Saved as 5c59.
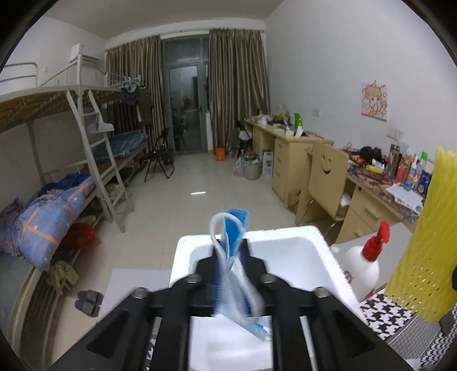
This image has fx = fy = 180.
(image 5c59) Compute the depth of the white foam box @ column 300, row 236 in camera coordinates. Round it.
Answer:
0.2 m
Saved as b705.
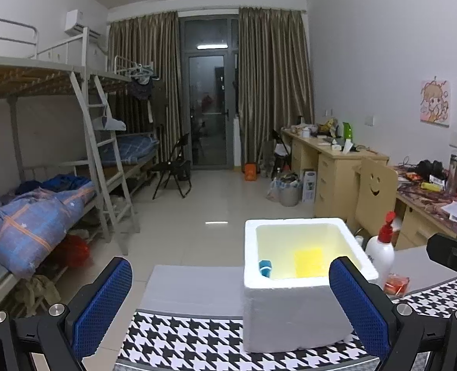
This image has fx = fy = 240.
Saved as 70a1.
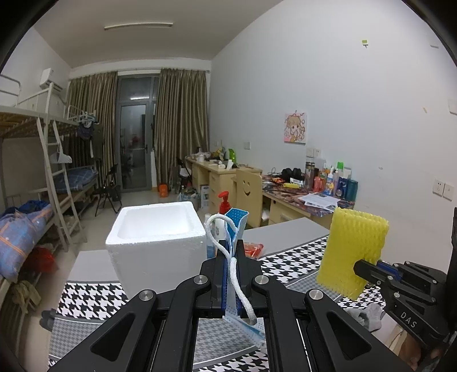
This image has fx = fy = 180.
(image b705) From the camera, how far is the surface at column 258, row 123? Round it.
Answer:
3.6 m
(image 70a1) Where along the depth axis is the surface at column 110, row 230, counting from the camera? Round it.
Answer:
1.9 m
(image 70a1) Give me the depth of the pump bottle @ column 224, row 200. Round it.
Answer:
0.4 m
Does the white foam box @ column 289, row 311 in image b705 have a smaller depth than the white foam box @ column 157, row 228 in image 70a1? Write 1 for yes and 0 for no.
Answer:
1
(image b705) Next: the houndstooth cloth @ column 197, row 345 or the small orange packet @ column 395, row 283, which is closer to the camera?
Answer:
the houndstooth cloth
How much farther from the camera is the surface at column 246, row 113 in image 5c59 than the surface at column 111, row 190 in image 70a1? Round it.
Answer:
0.7 m
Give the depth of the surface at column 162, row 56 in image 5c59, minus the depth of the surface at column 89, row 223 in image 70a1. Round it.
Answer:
0.4 m
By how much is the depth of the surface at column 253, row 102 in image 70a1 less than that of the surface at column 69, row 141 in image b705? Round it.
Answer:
0.5 m
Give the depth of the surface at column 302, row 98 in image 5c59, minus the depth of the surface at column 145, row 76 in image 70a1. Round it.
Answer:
-0.8 m
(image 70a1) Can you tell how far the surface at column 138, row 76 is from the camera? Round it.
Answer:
2.7 m
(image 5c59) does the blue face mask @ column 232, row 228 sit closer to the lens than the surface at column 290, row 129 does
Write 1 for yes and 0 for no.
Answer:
1
